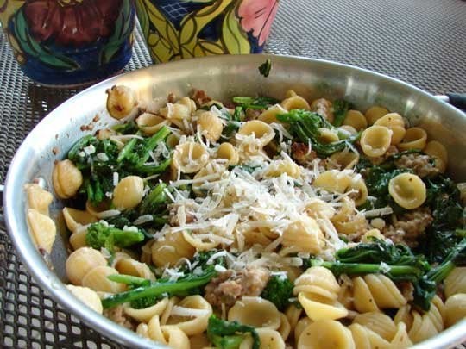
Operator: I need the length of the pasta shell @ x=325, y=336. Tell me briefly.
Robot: Estimated 0.024 meters.
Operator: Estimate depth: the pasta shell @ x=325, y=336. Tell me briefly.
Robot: Maybe 0.391 meters.
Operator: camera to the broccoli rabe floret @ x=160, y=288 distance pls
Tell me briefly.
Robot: About 0.412 meters.
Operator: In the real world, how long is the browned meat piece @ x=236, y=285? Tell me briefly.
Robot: It's about 0.032 meters long.
